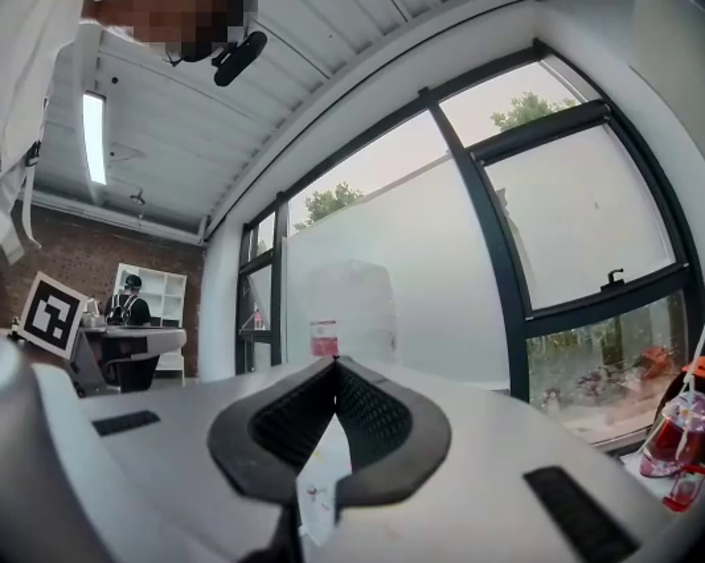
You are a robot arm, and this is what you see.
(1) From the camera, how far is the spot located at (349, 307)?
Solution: Roughly 0.49 metres
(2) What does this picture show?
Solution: It shows a close-up view from a gripper with dark fingers in a bright room with big windows, a brick wall and people nearby.
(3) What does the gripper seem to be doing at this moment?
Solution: It seems to be holding or handling a thin white piece of something with small coloured marks between its dark fingertips.
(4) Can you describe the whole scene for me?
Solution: A gripper with dark, textured fingers fills the lower part of a wide, curved view of a room with large dark-framed windows, partly frosted, and greenery outside. On the left, a person in dark clothing and a cap is at a desk near a brick wall and white shelves, with a black-and-white square marker closer to the camera. Someone in white is partly visible at the top left, and some red and clear items sit at the right edge.
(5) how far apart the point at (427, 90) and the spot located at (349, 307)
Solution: Roughly 1.48 metres
